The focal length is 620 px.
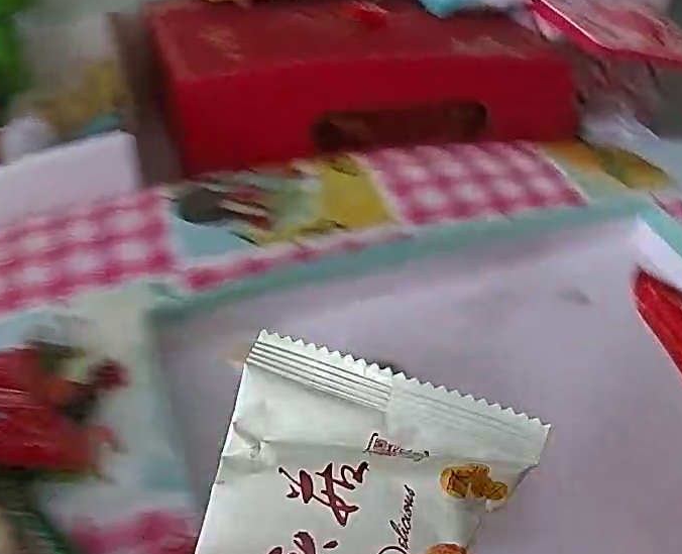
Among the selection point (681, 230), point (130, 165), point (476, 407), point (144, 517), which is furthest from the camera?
point (130, 165)

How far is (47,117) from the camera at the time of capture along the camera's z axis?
0.426m

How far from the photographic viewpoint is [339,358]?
12.7 centimetres

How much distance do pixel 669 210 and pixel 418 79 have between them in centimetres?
20.7

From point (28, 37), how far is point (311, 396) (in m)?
0.591

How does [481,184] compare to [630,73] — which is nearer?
[481,184]

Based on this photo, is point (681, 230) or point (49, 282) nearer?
point (49, 282)

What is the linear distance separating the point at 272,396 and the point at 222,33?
43.1 cm

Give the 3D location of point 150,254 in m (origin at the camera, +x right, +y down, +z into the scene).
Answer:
(-0.098, -0.014, 0.314)

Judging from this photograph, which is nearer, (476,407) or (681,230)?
(476,407)

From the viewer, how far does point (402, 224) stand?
1.126 ft

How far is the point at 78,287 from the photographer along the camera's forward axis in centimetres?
29.5

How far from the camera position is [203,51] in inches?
17.67

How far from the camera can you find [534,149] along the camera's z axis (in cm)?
41.9

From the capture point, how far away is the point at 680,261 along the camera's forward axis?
12.84 inches

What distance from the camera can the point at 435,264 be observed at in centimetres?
30.7

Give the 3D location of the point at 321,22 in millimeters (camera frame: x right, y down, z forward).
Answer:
(-14, -222, 504)

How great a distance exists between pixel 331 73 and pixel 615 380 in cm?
29.2

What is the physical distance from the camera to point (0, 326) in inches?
10.83

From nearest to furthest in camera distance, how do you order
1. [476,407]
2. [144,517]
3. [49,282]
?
[476,407], [144,517], [49,282]

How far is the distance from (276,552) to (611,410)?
20.4 centimetres

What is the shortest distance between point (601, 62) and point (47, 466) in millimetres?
600

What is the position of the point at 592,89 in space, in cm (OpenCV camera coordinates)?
(25.6, -20.7, 59.0)
